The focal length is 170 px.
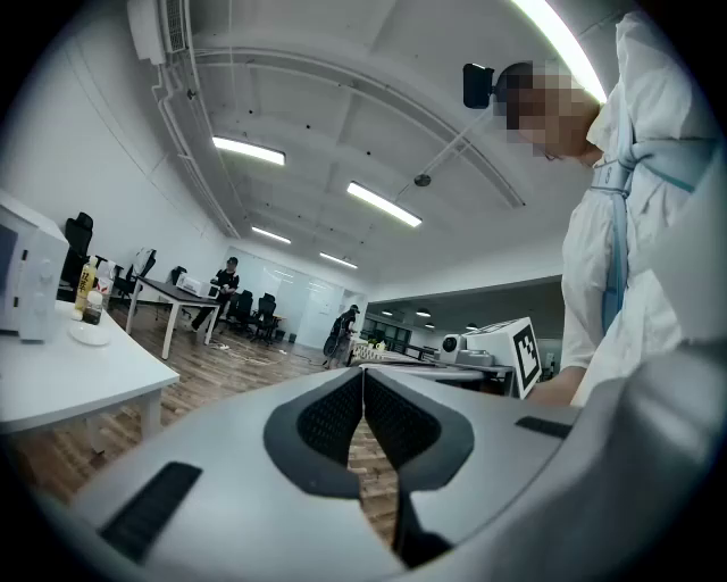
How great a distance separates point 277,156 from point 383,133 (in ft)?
4.823

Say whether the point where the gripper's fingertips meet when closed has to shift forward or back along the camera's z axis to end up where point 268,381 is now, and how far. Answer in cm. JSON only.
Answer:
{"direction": "forward", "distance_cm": 190.9}

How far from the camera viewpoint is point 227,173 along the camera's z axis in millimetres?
2413

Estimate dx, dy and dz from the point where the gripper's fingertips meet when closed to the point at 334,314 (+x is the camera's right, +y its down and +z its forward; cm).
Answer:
(-94.6, 78.8, 533.6)

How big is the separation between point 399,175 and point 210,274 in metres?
5.688

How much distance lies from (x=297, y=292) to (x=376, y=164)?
420.5 centimetres

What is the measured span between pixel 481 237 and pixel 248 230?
6544mm

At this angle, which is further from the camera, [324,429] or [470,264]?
[470,264]

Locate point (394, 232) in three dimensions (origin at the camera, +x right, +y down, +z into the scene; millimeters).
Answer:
(767, -1377, 4056)

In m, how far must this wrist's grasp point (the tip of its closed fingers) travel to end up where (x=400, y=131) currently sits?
2.806

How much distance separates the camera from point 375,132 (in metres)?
1.914

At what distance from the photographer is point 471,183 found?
7.028 ft

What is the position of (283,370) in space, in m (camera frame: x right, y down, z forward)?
(-1.376, 1.406, 2.622)

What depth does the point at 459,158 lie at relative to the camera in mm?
1858

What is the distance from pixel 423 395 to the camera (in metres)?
0.072

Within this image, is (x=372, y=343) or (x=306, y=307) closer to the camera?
(x=372, y=343)

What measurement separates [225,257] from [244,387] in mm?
4865

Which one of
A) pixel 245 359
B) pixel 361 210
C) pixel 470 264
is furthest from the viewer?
pixel 361 210

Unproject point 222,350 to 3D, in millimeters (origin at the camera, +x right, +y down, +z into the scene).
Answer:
(-2353, 1040, 2279)

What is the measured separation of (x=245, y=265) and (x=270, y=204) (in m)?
2.126

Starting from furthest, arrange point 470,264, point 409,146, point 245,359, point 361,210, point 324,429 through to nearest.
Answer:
point 361,210 > point 470,264 > point 245,359 > point 409,146 > point 324,429

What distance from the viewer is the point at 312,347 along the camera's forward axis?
512.2cm

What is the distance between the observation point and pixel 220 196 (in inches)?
126.39

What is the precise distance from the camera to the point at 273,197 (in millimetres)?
3761

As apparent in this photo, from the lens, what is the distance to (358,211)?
3.711m

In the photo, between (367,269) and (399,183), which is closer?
(399,183)

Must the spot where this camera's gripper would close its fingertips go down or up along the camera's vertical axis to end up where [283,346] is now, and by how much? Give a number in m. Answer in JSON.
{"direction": "down", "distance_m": 1.486}
